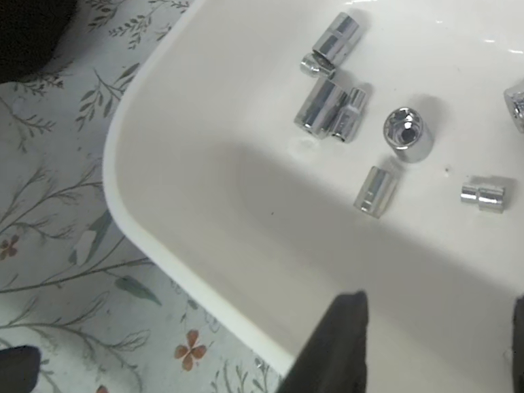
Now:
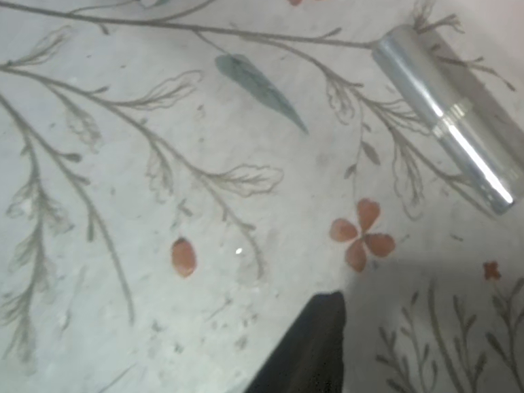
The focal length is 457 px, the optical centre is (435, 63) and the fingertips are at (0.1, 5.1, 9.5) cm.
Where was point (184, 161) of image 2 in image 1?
[100, 343]
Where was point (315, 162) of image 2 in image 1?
[165, 319]
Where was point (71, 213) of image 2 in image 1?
out of view
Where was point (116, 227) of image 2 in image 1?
[67, 392]
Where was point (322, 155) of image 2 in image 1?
[169, 314]
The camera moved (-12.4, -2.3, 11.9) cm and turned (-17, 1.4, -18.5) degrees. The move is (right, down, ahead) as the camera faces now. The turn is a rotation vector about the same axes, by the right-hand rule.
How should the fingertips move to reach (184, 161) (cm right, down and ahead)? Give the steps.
In image 1: (100, 343)
Lens distortion: small
With the camera's turn undone = (100, 343) rotated by (17, -1.4, 18.5) degrees = (68, 79)
Parallax in x = 68 − 184 = -116 px
Pixels from centre = 68 − 435 = -367 px
Depth = (focal length × move right − pixels from centre × move ahead) ÷ parallax = (457 × (-12.4) − (-367) × 11.9) ÷ (-116) = (-5666.8 − (-4367.3)) ÷ (-116) = -1299.5 ÷ (-116) = 11.2 cm
Right of the camera ≈ -6.2 cm
Down from the camera ≈ 2.2 cm
From the fingertips = (right, down, depth) − fingertips = (-6.2, 2.2, 11.2) − (0.1, 5.1, 9.5) = (-6.3, -2.9, 1.7) cm
If I closed now, would that point be between the fingertips? no
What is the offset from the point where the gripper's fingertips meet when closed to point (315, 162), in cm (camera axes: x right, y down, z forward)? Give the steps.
In image 1: (165, 319)
Lens distortion: small
With the camera's turn undone = (165, 319) rotated by (17, -1.4, 18.5) degrees = (131, 77)
Parallax in x = 131 − 315 = -184 px
Pixels from centre = 131 − 435 = -304 px
Depth = (focal length × move right − pixels from centre × move ahead) ÷ parallax = (457 × (-12.4) − (-304) × 11.9) ÷ (-184) = (-5666.8 − (-3617.6)) ÷ (-184) = -2049.2 ÷ (-184) = 11.1 cm
Right of the camera ≈ -2.9 cm
Down from the camera ≈ 2.2 cm
From the fingertips = (right, down, depth) − fingertips = (-2.9, 2.2, 11.1) − (0.1, 5.1, 9.5) = (-3.0, -2.9, 1.6) cm
If I closed now, would that point be between the fingertips? no
